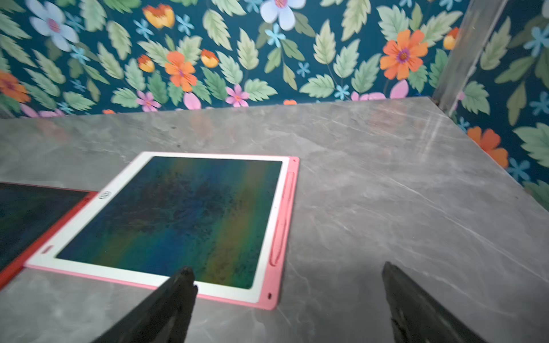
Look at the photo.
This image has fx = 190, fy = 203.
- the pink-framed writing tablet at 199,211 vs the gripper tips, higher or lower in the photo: Higher.
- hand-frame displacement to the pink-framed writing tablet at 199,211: 10.2 cm left / 6.8 cm down / 13.6 cm forward.
